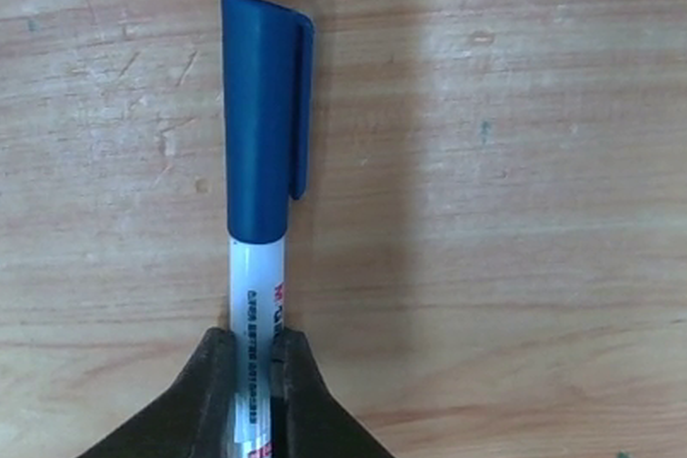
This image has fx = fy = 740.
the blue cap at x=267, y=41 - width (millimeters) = 14
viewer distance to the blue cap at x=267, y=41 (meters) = 0.114
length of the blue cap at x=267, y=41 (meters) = 0.040
